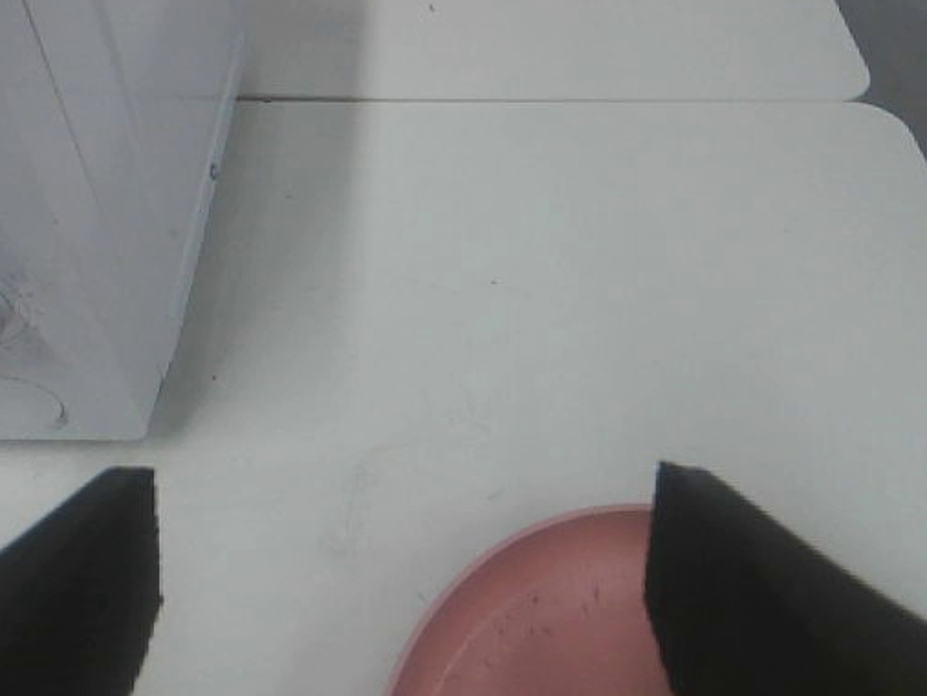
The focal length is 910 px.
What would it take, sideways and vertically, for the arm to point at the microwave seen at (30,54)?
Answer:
Roughly 106 millimetres left and 41 millimetres up.
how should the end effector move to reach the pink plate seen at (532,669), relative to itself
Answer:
The move is 51 millimetres right, 177 millimetres down and 164 millimetres forward.
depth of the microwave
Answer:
It's about 273 millimetres away.
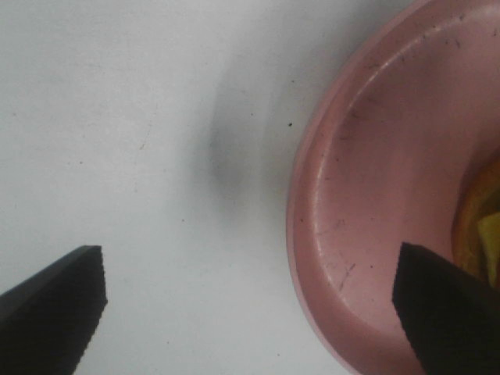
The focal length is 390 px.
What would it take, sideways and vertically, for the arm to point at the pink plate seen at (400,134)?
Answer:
Roughly 74 millimetres right and 22 millimetres up.
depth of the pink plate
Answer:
It's about 188 millimetres away.
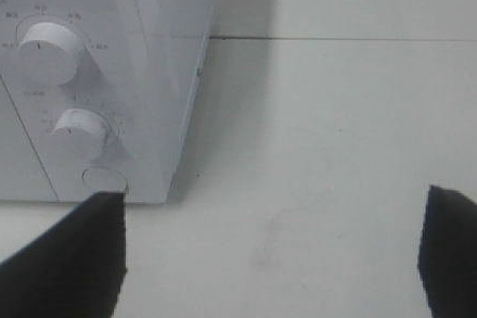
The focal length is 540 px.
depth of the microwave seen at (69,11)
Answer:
It's about 329 millimetres away.
